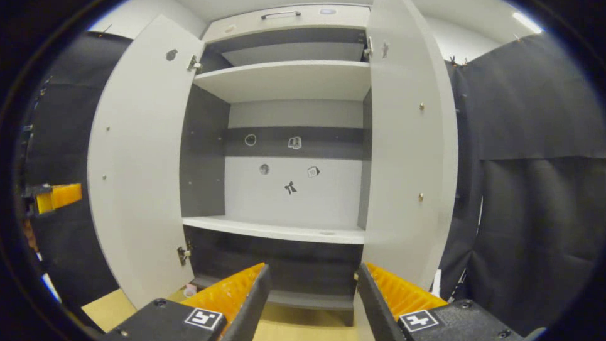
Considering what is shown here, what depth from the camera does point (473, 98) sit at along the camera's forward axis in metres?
0.75

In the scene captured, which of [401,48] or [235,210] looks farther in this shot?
[235,210]

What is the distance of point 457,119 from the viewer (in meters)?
0.79

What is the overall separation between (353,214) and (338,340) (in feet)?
1.81

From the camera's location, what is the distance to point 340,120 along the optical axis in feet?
2.23

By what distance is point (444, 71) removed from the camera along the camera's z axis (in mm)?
131

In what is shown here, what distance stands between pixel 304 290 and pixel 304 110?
68.9 cm

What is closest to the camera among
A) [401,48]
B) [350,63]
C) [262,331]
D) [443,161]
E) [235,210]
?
[443,161]

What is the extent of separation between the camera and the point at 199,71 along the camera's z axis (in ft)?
1.55

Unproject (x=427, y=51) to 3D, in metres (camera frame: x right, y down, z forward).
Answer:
(0.117, -0.137, 0.136)

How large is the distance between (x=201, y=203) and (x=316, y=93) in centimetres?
55.3

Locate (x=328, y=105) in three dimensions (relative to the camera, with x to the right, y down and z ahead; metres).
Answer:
(0.086, -0.265, 0.682)

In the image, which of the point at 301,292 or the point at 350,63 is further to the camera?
the point at 301,292

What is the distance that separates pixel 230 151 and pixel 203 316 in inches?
30.34

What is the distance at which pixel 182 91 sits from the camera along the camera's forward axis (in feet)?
1.49

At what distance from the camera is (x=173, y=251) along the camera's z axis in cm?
44.3

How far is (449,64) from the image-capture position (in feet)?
2.57

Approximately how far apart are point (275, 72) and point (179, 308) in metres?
0.52

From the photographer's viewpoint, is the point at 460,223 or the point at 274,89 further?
the point at 460,223

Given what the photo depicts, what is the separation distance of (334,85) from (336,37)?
0.591ft

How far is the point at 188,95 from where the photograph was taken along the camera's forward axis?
486 millimetres

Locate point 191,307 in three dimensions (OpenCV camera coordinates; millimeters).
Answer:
(-58, 75, 67)

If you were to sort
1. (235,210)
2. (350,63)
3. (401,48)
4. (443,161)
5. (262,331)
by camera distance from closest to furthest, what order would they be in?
(443,161)
(401,48)
(350,63)
(262,331)
(235,210)
